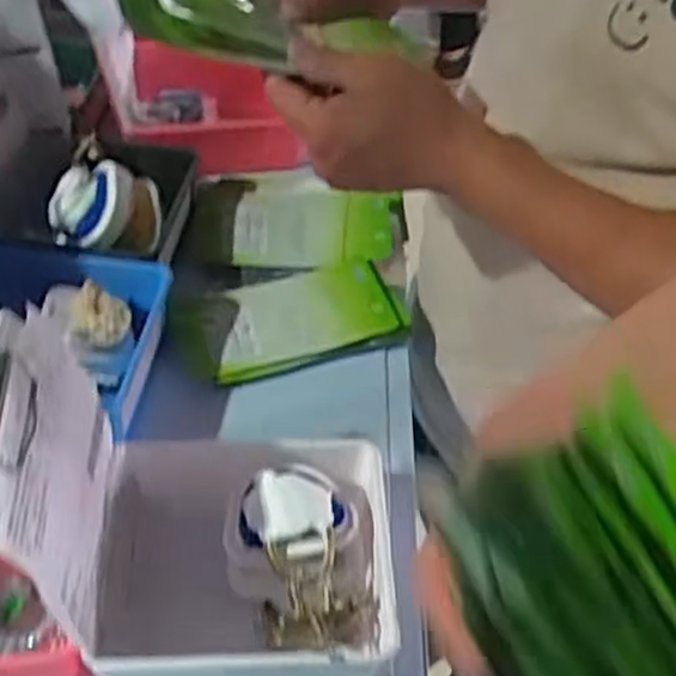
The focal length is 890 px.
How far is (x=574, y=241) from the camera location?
49.0 cm

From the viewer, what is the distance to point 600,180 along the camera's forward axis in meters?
0.542

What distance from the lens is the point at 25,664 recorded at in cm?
46.5

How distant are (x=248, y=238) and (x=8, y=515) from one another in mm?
419

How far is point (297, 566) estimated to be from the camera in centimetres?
50.4

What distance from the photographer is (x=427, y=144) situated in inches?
19.36

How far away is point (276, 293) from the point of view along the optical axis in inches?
28.80

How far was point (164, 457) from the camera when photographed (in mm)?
564

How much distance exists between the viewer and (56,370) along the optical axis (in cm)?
46.8

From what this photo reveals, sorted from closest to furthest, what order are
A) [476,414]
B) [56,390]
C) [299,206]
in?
1. [56,390]
2. [476,414]
3. [299,206]

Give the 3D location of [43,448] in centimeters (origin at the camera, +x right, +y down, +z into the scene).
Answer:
(-14.4, 5.4, 43.3)

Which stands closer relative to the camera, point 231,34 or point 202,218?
point 231,34

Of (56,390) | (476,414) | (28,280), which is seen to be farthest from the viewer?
(476,414)

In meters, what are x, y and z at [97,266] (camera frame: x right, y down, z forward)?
(-0.178, -0.053, 0.669)

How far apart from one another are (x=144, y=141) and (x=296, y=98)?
317 mm

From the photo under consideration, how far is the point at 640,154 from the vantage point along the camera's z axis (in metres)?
0.508

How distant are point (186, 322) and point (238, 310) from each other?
0.043m

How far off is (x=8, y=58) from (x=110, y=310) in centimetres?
22.9

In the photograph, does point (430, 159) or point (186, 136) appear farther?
point (186, 136)

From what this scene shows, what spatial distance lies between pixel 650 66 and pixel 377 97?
141 millimetres

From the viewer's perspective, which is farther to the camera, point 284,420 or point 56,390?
point 284,420

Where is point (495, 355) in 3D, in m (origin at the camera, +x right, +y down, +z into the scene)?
(0.126, 0.015, 0.716)

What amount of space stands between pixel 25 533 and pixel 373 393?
13.54 inches
